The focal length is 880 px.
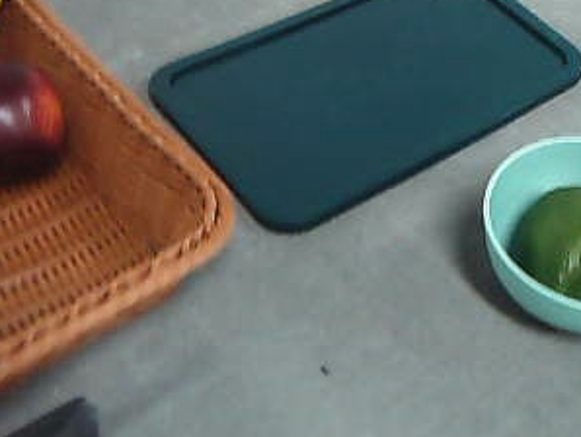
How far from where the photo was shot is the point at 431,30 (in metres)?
0.62

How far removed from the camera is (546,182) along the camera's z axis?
498 mm

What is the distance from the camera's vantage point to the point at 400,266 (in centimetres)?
49.9

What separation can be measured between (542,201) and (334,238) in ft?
0.40

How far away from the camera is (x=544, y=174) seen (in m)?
0.50

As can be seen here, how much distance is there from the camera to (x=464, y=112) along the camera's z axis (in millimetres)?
572

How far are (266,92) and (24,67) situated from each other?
14.9 cm

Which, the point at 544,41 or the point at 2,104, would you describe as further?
the point at 544,41

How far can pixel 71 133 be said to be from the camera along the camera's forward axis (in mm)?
530

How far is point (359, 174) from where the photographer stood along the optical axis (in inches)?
21.16

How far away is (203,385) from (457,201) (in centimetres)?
18.6

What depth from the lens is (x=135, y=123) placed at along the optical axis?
48.4 cm

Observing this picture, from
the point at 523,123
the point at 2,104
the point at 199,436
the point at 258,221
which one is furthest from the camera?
the point at 523,123

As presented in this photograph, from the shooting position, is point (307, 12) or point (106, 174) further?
point (307, 12)

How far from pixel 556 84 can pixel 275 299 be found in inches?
10.00

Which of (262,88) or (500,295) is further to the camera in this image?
(262,88)

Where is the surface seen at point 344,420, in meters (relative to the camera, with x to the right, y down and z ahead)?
(0.027, 0.100, 0.440)

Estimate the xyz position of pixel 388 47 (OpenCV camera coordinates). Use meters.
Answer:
(0.068, -0.119, 0.613)

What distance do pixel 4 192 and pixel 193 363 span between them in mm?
152

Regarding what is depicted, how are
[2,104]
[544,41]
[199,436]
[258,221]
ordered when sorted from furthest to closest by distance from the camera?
[544,41]
[258,221]
[2,104]
[199,436]

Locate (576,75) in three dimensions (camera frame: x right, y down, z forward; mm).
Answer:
(197, -100, 592)

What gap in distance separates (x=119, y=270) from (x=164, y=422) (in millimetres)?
90

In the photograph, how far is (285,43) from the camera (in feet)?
2.02
